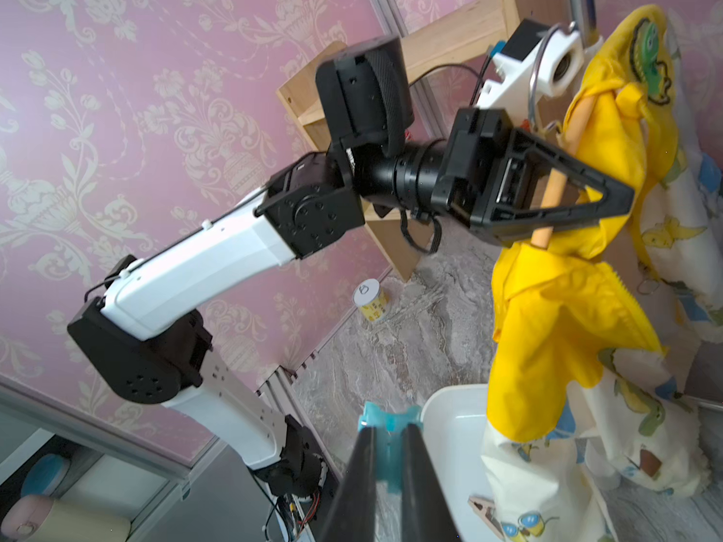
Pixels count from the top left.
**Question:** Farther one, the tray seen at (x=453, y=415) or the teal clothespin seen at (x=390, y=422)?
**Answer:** the tray

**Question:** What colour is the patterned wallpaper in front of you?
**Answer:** Pink with a cream floral pattern

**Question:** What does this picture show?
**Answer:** A black and white robot arm grips a wooden hanger rod draped with yellow and patterned children's clothing, while your own gripper holds a teal object in the foreground.

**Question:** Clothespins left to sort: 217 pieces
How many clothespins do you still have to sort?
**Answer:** 217 pieces

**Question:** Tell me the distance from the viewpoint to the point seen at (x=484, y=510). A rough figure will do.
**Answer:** 43 cm

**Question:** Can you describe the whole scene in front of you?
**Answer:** Another robot arm with white links and black joints reaches across the view and grips a wooden rod beside hanging yellow and cartoon-print fabric. Below are a grey marbled surface, a white bin and a small yellow and white container. Behind them is a wall with floral wallpaper and some light wooden shelving.

